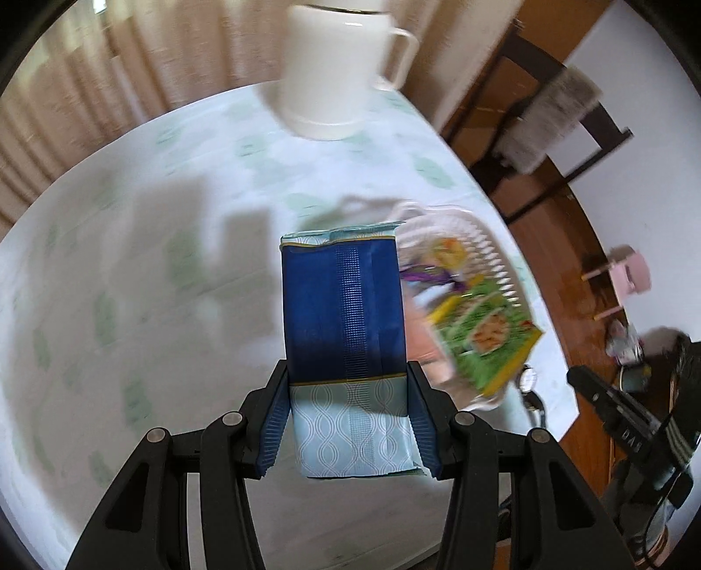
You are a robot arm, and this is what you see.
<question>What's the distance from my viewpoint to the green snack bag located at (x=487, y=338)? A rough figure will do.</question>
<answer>21 centimeters or so.</answer>
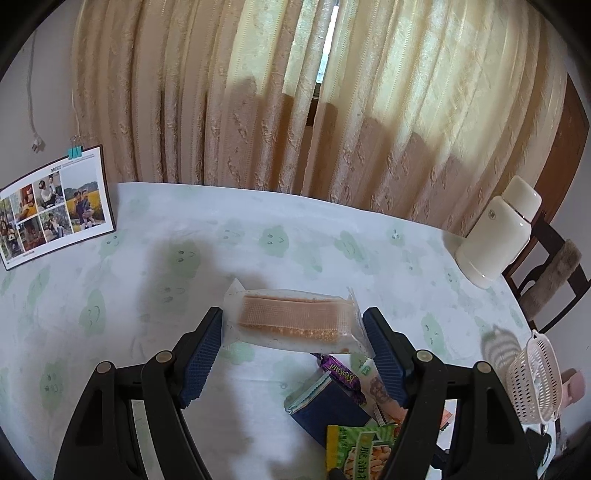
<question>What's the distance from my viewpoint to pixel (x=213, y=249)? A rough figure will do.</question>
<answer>31 centimeters or so.</answer>
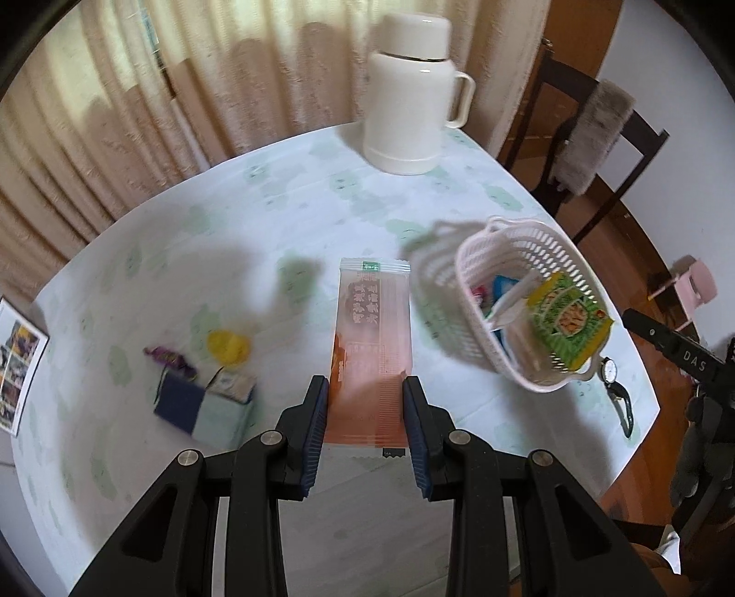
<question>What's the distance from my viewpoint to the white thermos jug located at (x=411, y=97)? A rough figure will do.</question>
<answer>27 centimeters or so.</answer>
